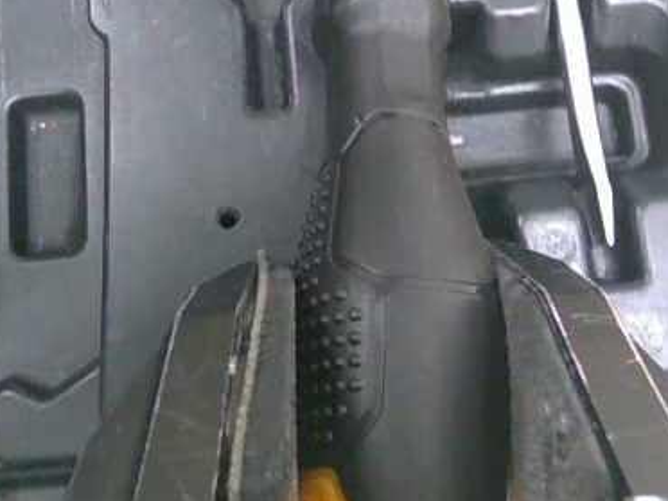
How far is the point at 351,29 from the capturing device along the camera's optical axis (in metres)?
0.087

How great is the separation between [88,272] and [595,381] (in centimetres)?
8.7

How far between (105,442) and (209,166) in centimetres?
6.1

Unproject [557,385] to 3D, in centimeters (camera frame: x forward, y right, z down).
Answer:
(6.9, 2.1, 1.3)

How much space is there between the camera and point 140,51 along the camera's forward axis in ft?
0.380

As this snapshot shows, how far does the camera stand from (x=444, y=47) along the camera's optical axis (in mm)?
91

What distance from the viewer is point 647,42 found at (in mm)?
117

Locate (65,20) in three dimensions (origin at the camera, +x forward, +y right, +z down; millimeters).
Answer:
(126, -50, -42)

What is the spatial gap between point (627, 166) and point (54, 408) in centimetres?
10.4

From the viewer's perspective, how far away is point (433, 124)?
3.39 inches

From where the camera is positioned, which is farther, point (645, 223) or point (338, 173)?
point (645, 223)

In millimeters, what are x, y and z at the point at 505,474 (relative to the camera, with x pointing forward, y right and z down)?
(80, 19, 25)

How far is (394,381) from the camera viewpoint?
0.252 feet

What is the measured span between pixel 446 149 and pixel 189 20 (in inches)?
2.20

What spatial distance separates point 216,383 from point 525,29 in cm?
8.3

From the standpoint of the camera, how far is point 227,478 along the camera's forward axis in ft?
0.189

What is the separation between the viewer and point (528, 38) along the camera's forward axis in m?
0.118

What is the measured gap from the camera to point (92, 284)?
0.397 feet

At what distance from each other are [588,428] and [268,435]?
2.8 centimetres

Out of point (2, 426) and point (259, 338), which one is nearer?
point (259, 338)
